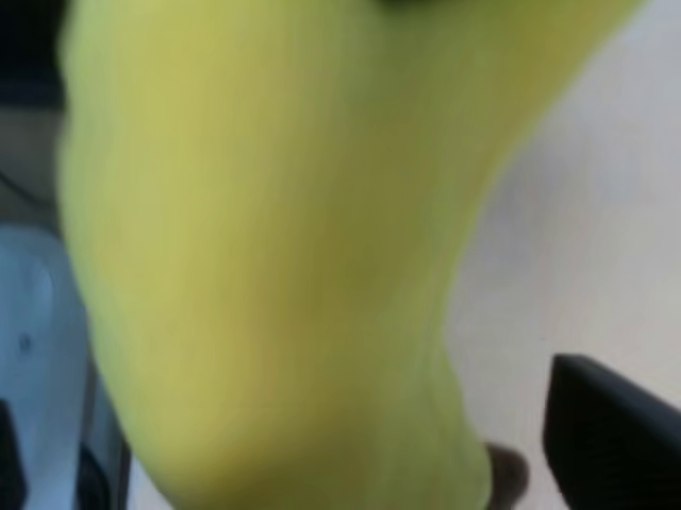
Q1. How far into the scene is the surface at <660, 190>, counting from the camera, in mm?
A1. Approximately 414 millimetres.

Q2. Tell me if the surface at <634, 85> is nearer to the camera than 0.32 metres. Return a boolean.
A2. False

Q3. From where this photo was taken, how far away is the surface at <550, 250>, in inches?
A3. About 15.6 inches from the camera.

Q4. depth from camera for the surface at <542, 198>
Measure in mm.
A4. About 404 millimetres.

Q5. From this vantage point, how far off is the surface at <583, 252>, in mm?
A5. Depth: 399 millimetres.

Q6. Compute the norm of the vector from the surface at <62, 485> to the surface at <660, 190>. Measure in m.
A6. That's roughly 0.384 metres.

